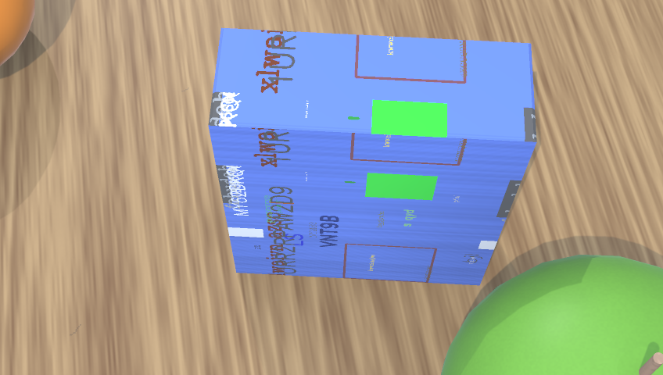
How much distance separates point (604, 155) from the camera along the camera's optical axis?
12.61 inches

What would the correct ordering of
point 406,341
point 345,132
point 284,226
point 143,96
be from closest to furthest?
point 345,132, point 284,226, point 406,341, point 143,96

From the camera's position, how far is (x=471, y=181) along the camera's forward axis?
238mm

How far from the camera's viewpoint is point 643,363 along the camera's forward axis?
20.8 cm

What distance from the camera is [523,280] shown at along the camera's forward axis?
0.770 feet

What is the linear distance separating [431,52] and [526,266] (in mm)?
98

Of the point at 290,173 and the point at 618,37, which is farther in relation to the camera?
the point at 618,37

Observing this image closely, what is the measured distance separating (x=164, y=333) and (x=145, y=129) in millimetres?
73

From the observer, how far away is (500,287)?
0.242 metres

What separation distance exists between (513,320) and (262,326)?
0.093m

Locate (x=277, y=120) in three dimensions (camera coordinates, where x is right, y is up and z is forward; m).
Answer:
(-0.013, 0.015, 0.221)

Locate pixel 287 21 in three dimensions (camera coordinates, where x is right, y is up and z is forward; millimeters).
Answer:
(-16, 60, 345)

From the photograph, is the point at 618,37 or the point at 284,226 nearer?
the point at 284,226

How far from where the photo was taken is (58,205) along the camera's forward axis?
0.309 meters

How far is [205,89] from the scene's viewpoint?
0.331 m

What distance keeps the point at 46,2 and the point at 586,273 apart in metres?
0.222

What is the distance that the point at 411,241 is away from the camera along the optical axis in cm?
27.0
